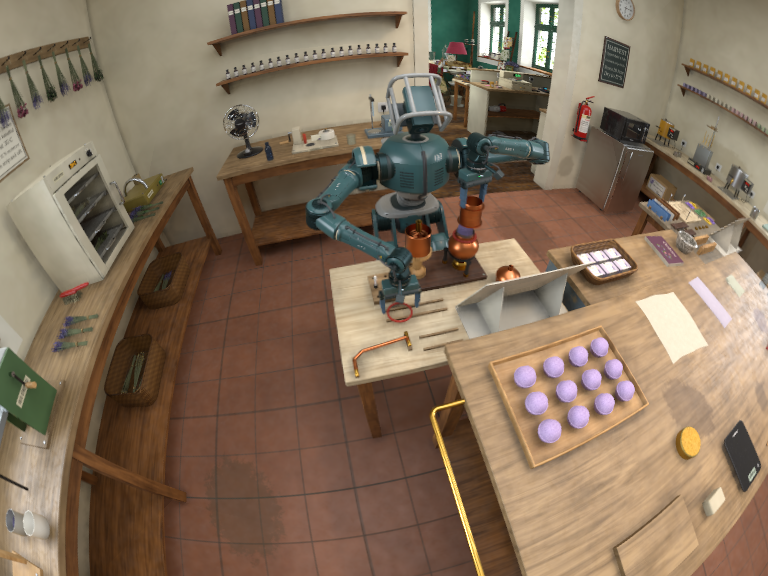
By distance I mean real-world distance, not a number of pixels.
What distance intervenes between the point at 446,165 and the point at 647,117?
151.76 inches

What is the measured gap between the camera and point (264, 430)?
4.900ft

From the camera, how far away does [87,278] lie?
1.097 metres

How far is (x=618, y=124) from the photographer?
7.358ft

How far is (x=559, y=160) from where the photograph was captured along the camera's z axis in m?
2.909

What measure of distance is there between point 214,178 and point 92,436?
2237 millimetres

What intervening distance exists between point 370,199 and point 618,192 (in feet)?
8.756

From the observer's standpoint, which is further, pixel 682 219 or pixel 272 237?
pixel 272 237

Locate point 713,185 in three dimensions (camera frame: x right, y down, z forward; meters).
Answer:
(3.447, -1.072, 1.804)

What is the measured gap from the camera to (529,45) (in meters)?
4.823

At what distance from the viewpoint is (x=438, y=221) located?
5.037 feet

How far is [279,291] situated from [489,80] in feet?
14.778

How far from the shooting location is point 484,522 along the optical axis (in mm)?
975

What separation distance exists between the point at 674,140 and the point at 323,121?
13.493 feet

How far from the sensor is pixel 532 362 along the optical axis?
0.773 metres

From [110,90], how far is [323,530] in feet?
11.079

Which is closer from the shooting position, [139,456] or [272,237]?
[139,456]

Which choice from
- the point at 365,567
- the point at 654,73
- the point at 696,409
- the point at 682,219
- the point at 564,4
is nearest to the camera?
the point at 696,409

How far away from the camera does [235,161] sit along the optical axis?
76.84 inches

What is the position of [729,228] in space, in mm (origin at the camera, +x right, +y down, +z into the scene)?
(2200, -379, 1067)

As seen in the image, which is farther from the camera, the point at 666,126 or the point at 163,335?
the point at 666,126

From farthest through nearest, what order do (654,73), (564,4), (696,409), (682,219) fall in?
(654,73), (564,4), (682,219), (696,409)

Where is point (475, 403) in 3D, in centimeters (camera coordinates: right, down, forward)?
(22.7, 28.7, 71.5)
